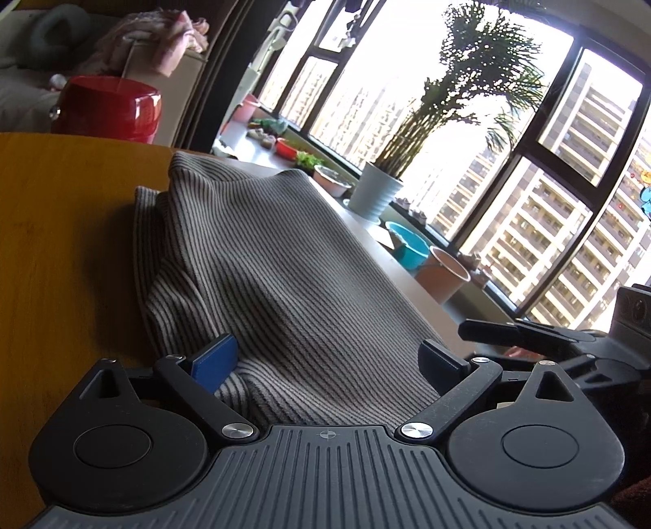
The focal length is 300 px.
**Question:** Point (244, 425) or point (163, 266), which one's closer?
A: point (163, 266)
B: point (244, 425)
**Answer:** B

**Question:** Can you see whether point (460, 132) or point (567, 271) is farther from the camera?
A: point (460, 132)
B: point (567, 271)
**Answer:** A

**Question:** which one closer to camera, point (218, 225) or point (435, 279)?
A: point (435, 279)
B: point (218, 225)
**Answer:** B

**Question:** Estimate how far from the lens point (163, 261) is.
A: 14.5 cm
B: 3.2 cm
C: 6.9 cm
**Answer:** A

